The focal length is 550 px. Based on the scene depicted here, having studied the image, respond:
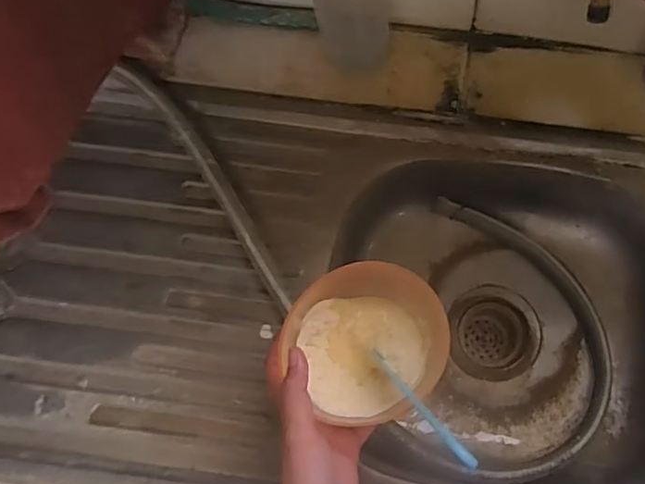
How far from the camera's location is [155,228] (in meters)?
0.582

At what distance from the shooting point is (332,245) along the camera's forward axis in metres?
0.550

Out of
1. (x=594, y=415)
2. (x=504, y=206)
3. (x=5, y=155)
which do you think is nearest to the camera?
(x=5, y=155)

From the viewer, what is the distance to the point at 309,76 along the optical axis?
0.604m

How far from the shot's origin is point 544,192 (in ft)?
1.993

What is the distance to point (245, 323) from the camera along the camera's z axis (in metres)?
0.536

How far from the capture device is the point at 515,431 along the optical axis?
1.839 feet

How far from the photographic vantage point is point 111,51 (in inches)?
14.05

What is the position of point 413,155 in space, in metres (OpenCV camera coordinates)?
(0.098, -0.091, 0.569)

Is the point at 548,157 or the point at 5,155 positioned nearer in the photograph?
the point at 5,155

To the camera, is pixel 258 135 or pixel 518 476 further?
pixel 258 135

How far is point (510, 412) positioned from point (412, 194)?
26.8 centimetres

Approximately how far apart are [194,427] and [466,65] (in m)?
0.449

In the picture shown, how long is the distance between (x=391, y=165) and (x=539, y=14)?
0.215m

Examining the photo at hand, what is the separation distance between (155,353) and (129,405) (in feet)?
0.162

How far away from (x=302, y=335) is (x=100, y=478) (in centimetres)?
22.1

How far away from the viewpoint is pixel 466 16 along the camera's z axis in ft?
1.853

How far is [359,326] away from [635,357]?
325 millimetres

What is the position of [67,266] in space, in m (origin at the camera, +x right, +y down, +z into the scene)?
(-0.236, 0.025, 0.575)

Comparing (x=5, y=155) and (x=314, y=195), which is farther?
(x=314, y=195)

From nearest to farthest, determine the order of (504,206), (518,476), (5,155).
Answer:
(5,155) → (518,476) → (504,206)

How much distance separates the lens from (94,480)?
0.502 meters

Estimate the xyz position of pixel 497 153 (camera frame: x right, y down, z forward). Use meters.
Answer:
(0.183, -0.092, 0.550)
